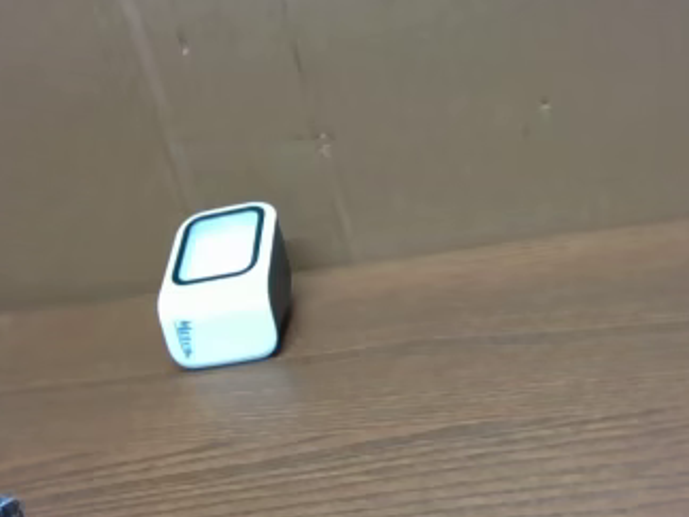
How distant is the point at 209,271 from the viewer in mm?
546

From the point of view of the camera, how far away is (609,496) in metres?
0.327

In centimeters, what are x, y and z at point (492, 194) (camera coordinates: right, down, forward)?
(13.1, -5.6, 61.1)

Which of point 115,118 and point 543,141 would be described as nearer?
point 543,141

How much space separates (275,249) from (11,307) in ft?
1.321

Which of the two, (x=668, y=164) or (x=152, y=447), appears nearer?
(x=152, y=447)

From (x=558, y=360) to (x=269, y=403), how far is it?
196mm

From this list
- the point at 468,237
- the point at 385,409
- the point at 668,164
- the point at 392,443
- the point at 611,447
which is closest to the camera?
the point at 611,447

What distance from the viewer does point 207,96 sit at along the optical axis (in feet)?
2.073

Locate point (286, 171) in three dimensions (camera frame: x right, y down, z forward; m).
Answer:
(-0.054, -0.080, 0.646)

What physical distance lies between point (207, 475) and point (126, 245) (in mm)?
364

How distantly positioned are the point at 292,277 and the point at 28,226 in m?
0.299

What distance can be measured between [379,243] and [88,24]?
1.078 feet

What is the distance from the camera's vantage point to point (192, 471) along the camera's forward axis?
0.428 metres

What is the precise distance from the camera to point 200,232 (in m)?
0.585

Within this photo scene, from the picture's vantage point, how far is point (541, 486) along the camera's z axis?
1.132ft

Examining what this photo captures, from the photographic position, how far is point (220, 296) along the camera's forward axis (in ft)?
1.713

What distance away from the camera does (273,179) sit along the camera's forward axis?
2.139 feet

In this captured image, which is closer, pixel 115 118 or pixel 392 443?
pixel 392 443

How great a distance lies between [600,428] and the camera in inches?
14.66

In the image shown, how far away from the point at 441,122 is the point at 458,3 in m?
0.096

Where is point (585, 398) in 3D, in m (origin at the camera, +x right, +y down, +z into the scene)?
(0.142, 0.082, 0.398)

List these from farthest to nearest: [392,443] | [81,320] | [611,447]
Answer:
[81,320] > [392,443] > [611,447]
